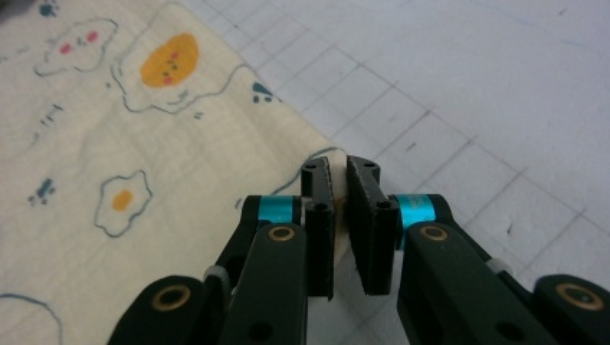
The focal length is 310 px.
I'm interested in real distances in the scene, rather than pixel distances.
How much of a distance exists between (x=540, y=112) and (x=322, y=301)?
10.2 centimetres

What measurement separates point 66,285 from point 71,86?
0.414 feet

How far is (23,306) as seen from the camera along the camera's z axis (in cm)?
12.9

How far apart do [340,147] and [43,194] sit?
150mm

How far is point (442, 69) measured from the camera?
0.13m

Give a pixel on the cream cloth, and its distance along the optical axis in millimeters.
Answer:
(130,178), 145 millimeters

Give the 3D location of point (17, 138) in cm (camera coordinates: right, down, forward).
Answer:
(-16.8, -2.0, 18.2)

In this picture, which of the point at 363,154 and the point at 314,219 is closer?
the point at 314,219

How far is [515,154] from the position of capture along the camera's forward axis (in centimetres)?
10.8

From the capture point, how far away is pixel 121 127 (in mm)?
162

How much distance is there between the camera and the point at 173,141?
0.15 m

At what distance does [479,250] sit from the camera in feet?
0.23

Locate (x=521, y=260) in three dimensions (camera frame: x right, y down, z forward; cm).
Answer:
(6.5, 2.7, 9.3)

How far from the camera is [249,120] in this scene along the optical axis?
0.14m

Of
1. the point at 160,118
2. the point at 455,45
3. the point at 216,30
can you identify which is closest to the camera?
the point at 455,45

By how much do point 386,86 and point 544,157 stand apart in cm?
6.3

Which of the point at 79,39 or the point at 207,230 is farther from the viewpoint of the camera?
the point at 79,39

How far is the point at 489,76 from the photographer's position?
4.86 inches
